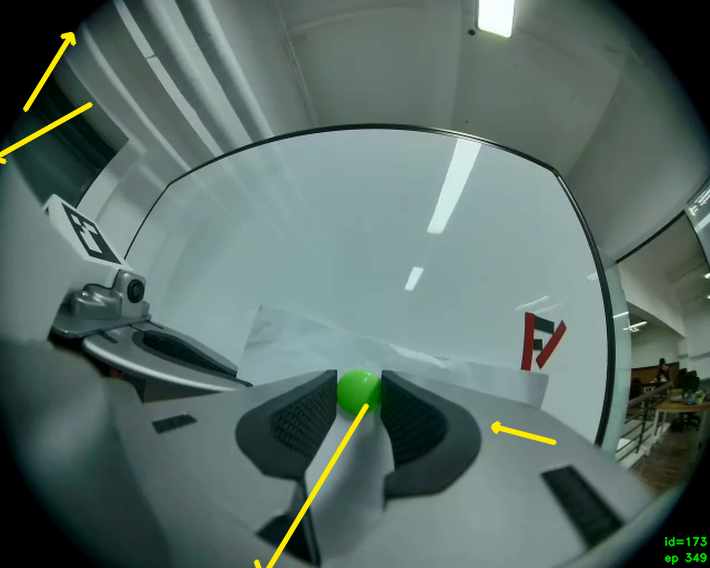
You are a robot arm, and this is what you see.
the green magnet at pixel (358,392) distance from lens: 10.9 centimeters
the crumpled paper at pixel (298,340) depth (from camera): 11.9 centimeters
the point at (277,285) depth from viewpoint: 13.8 centimeters
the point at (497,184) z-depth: 15.4 centimeters
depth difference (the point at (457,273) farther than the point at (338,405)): 2.5 centimeters
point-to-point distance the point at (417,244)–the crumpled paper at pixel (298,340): 12.3 centimeters
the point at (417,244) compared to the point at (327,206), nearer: the point at (417,244)
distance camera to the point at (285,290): 13.5 centimeters
